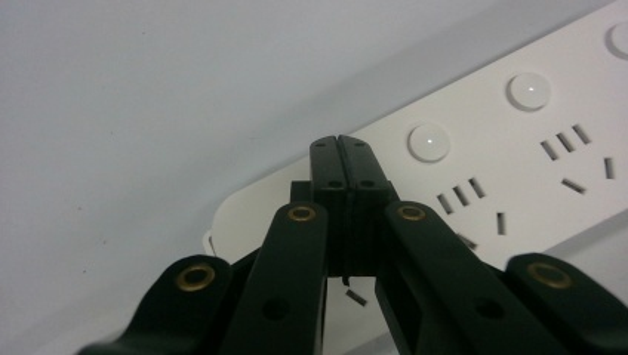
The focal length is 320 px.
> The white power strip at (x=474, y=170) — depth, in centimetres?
~11.6 cm
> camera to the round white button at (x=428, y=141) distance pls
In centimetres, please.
~11.8 cm
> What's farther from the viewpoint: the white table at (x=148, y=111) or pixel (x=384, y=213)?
the white table at (x=148, y=111)
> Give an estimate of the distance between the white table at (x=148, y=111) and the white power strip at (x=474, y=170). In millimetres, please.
~160 mm
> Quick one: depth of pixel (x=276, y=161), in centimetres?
~15.7 cm
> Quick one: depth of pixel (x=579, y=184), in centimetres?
~11.1 cm
